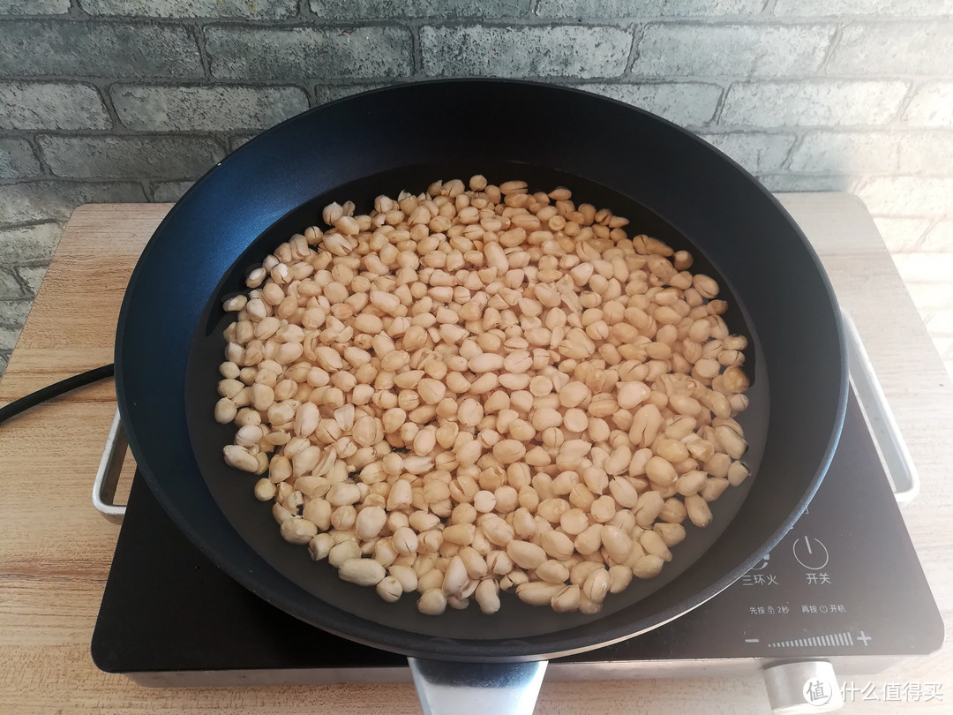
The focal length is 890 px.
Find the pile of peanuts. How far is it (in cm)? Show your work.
Position in the image: (483, 396)
Edge pixels: (223, 366), (741, 431)
Span in pixels = sqrt((741 - 223)^2 + (431 - 366)^2) = 522 px
Real span: about 22.6 cm
Distance from the camera = focal length * real span / span in pixels = 890 * 22.6 / 522 = 38.5 cm
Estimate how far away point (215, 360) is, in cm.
39.8
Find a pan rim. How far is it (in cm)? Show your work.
Position in the image: (469, 645)
Edge pixels: (150, 485), (842, 422)
Span in pixels = sqrt((842 - 150)^2 + (485 - 422)^2) = 695 px
Real span: about 22.9 cm
Distance from the camera = focal length * real span / span in pixels = 890 * 22.9 / 695 = 29.3 cm
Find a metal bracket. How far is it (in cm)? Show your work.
Position in the image: (880, 417)
Edge pixels: (842, 311), (910, 500)
Span in pixels = sqrt((910 - 842)^2 + (500 - 311)^2) = 201 px
Real span: about 8.7 cm
Distance from the camera = focal length * real span / span in pixels = 890 * 8.7 / 201 = 38.5 cm
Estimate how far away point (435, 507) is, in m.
0.36
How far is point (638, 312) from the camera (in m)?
0.40
